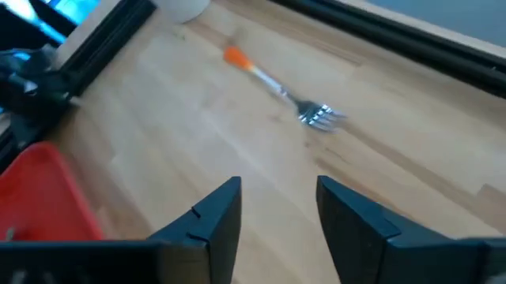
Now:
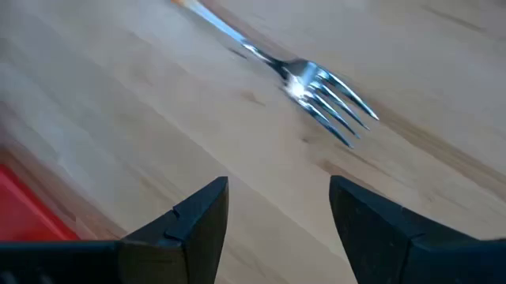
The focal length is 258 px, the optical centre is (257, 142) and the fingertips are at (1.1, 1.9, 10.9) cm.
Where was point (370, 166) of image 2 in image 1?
[345, 160]
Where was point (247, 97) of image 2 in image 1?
[274, 119]
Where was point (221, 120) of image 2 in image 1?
[254, 132]
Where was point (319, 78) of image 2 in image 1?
[320, 110]
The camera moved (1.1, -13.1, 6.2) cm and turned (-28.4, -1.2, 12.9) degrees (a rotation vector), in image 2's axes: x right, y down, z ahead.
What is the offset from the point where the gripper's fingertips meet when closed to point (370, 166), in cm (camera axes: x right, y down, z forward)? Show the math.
Same point in image 1: (345, 160)
Lens distortion: small
Corrected for the turn = (345, 160) rotated by (28.4, 1.2, -12.9) degrees = (348, 1)
Shift in y = 1 - 166 = -165 px
Pixels from centre = 1 - 142 = -141 px
Depth = (focal length * move down - pixels from centre * move ahead) / shift = (258 * (-13.1) - (-141) * 6.2) / (-165) = (-3379.8 - (-874.2)) / (-165) = -2505.6 / (-165) = 15.2 cm
Right of the camera = (x - centre x) * depth / focal length = (370 - 257) * 15.2 / 258 = 6.7 cm
Down from the camera = (y - centre y) * depth / focal length = (166 - 142) * 15.2 / 258 = 1.4 cm
From the fingertips = (right, down, depth) - fingertips = (6.7, 1.4, 15.2) - (1.1, 1.9, 10.9) = (5.6, -0.5, 4.3) cm
Would closing now pinch that exact spot? no
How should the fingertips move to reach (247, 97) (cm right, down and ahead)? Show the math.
Same point in image 1: (274, 119)
Lens distortion: small
Corrected for the turn = (274, 119) rotated by (28.4, 1.2, -12.9) degrees = (260, -33)
Shift in y = -33 - 97 = -130 px
Pixels from centre = -33 - 142 = -175 px
Depth = (focal length * move down - pixels from centre * move ahead) / shift = (258 * (-13.1) - (-175) * 6.2) / (-130) = (-3379.8 - (-1085)) / (-130) = -2294.8 / (-130) = 17.7 cm
Right of the camera = (x - centre x) * depth / focal length = (247 - 257) * 17.7 / 258 = -0.7 cm
Down from the camera = (y - centre y) * depth / focal length = (97 - 142) * 17.7 / 258 = -3.1 cm
From the fingertips = (right, down, depth) - fingertips = (-0.7, -3.1, 17.7) - (1.1, 1.9, 10.9) = (-1.8, -5.0, 6.8) cm
Would closing now pinch that exact spot? no
